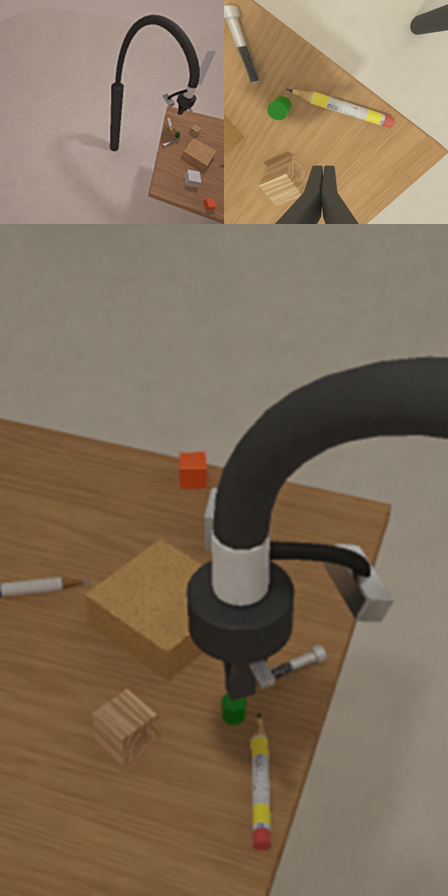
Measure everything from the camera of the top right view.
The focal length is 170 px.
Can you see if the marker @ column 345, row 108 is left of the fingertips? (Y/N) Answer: N
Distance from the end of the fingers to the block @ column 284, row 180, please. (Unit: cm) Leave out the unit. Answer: 11.5
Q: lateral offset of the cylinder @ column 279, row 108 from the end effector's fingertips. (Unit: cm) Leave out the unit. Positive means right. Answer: -5.7
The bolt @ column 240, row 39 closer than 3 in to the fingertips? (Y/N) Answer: N
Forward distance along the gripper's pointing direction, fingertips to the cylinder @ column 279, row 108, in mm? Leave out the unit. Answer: 88
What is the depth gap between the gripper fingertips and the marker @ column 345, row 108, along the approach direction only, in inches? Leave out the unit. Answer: 3.9
